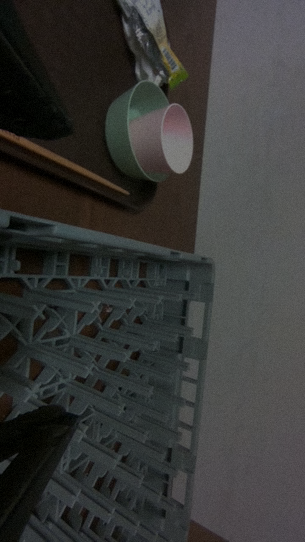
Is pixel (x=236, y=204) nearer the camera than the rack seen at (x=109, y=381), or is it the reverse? rack seen at (x=109, y=381)
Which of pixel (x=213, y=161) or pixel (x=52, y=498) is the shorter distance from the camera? pixel (x=52, y=498)
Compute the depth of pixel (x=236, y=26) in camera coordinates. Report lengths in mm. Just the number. 585
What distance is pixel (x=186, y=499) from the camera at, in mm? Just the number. 432
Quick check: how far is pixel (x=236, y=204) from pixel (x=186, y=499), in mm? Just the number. 530
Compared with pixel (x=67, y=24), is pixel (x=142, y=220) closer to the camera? Nope
